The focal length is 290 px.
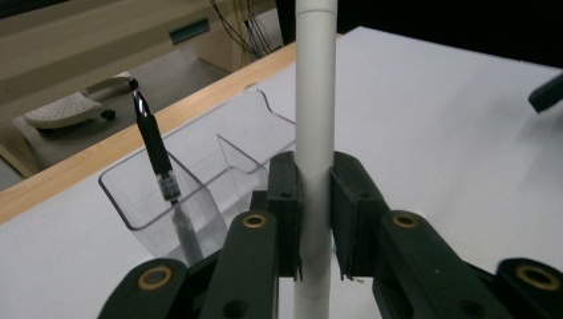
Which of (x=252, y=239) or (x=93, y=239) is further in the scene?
(x=93, y=239)

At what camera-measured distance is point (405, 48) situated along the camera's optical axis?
47.3cm

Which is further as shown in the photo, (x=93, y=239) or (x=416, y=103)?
(x=416, y=103)

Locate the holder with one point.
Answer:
(242, 142)

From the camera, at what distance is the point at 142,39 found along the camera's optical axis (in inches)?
50.75

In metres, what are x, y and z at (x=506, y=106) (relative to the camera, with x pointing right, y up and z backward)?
(0.264, 0.062, -0.336)

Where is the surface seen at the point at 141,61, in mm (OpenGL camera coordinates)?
(-655, 455, -1333)

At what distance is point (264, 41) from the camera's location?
1864 millimetres

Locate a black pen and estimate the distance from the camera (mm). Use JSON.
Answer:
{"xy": [154, 150], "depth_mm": 184}

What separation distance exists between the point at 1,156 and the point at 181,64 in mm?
1224

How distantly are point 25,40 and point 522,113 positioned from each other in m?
1.41

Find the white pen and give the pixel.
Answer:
[315, 100]

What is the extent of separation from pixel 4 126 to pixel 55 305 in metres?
1.57

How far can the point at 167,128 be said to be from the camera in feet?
1.39

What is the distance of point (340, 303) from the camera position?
203 millimetres

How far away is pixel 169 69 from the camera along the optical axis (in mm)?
2015

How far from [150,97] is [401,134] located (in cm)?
173.7

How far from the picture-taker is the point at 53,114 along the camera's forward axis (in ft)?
4.90

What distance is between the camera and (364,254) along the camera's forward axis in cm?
7.7

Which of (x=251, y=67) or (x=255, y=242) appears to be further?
(x=251, y=67)
